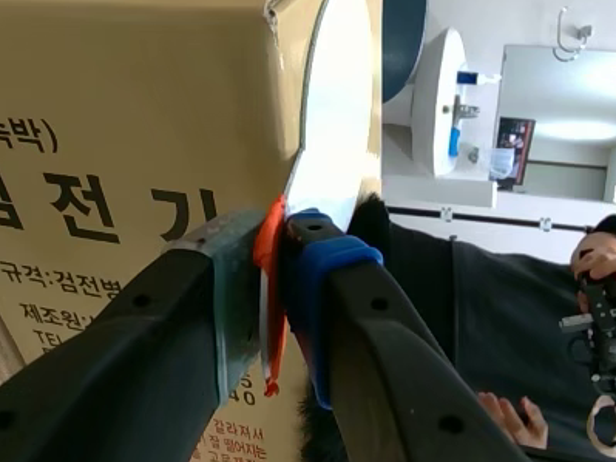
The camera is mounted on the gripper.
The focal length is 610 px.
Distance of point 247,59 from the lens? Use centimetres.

Estimated at 10.9 cm.

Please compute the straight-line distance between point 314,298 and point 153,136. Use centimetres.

Roughly 5.0 cm.

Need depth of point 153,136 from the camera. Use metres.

Depth: 0.125 m.

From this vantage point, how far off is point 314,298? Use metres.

Point 314,298 sits about 0.102 m away.

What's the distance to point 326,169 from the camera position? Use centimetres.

14.2 cm.

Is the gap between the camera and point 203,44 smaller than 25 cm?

Yes

